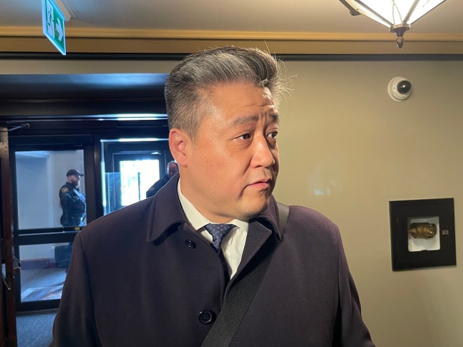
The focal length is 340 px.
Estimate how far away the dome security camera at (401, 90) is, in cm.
213.1
